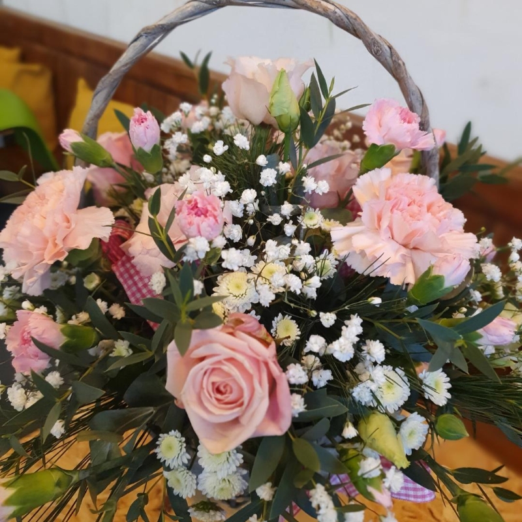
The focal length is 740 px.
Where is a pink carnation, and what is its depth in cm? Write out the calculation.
Pixel: (403, 230)
Edge pixels: (333, 230), (476, 249)
Size in pixels = √((476 − 333)² + (249 − 230)²) = 144 px
True size ≈ 7.2 cm
Distance = focal length × true size ÷ size in pixels = 740 × 7.2 ÷ 144 = 37.0 cm
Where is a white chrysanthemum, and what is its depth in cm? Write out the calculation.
Pixel: (222, 485)
Edge pixels: (198, 485), (246, 484)
Size in pixels = √((246 − 198)² + (485 − 484)²) = 48 px
True size ≈ 2.3 cm
Distance = focal length × true size ÷ size in pixels = 740 × 2.3 ÷ 48 = 35.5 cm
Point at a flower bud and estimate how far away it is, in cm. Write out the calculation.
Pixel: (284, 104)
Edge pixels: (279, 71), (288, 132)
Size in pixels = √((288 − 279)² + (132 − 71)²) = 62 px
True size ≈ 3.2 cm
Distance = focal length × true size ÷ size in pixels = 740 × 3.2 ÷ 62 = 38.2 cm
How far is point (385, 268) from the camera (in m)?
0.356
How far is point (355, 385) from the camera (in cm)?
35.8
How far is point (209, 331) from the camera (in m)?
0.321
